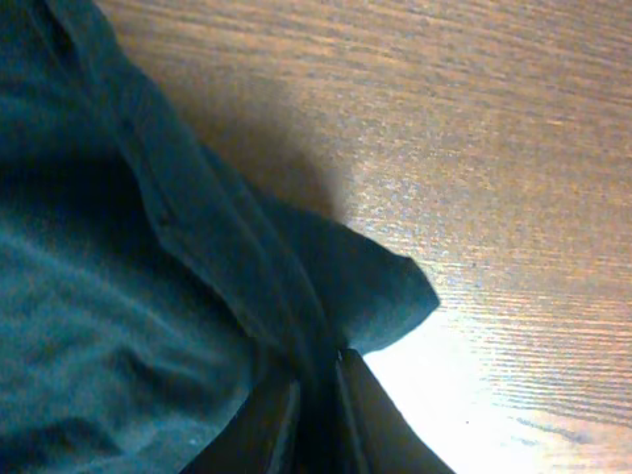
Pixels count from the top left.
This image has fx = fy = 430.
farther from viewpoint point (x=329, y=246) vs point (x=535, y=86) = point (x=535, y=86)
closer to camera (point (x=29, y=370) vs point (x=554, y=100)) = point (x=29, y=370)
viewer distance to point (x=587, y=46) (centimeters) = 19.9
point (x=141, y=103) depth (from camera) (centimeters) = 14.9
point (x=141, y=78) distance from lens (centimeters) = 15.4
